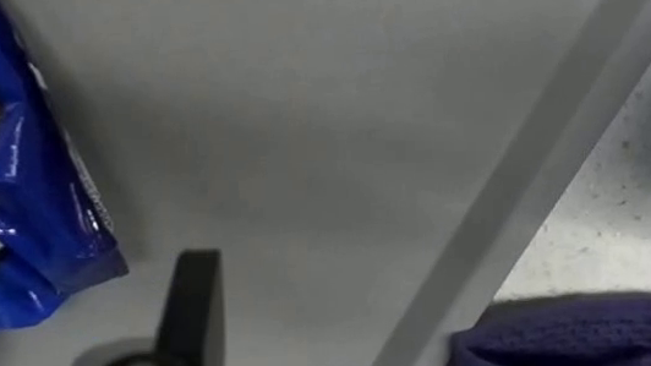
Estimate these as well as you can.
point x=306, y=316 z distance from camera = 14in
camera range to point x=509, y=280 = 14in
range point x=603, y=20 to point x=204, y=93 = 5in
